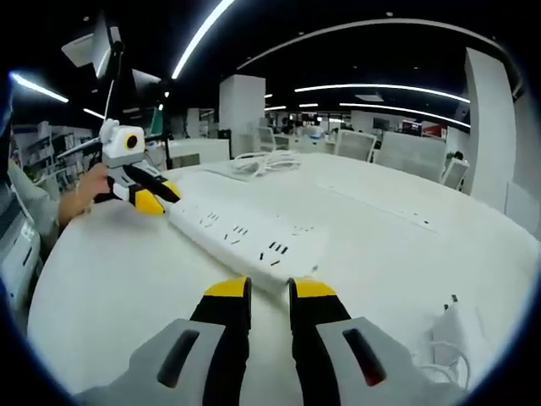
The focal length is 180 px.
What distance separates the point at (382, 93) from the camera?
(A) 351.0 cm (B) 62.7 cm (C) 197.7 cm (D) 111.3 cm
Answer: (A) 351.0 cm
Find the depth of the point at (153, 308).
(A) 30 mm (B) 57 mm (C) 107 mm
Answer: (C) 107 mm
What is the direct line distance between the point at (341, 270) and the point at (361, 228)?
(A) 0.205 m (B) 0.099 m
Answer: (B) 0.099 m
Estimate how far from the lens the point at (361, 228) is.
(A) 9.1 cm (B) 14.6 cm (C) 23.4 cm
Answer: (C) 23.4 cm
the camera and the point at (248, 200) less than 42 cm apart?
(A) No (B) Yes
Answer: (B) Yes
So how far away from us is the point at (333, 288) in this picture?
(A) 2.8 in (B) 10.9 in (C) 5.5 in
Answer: (C) 5.5 in
